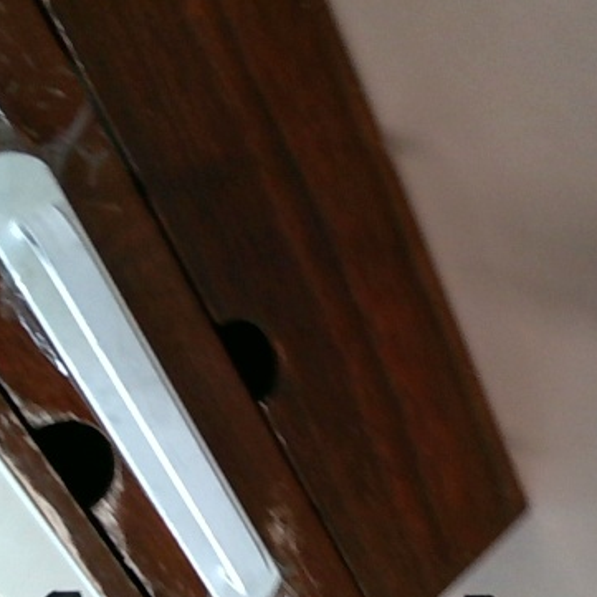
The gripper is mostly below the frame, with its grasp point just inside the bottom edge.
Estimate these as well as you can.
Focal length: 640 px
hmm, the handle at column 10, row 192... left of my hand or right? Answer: Left, that's it.
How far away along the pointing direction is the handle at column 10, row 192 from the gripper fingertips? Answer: 7.3 centimeters ahead.
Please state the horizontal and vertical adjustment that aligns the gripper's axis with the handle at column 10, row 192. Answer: Go 9.2 centimeters left and 10.1 centimeters up.
